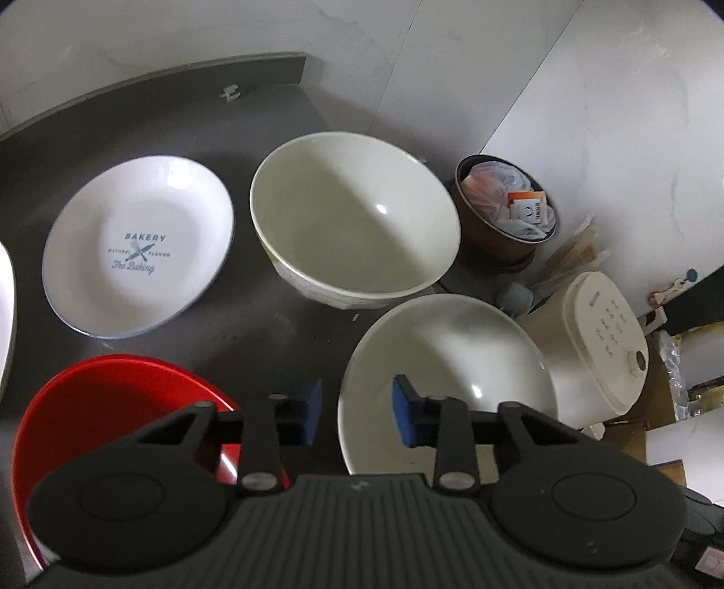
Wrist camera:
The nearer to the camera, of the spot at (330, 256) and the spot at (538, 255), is the spot at (330, 256).
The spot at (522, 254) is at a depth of 596 mm.
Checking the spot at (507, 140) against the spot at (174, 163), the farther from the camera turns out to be the spot at (507, 140).
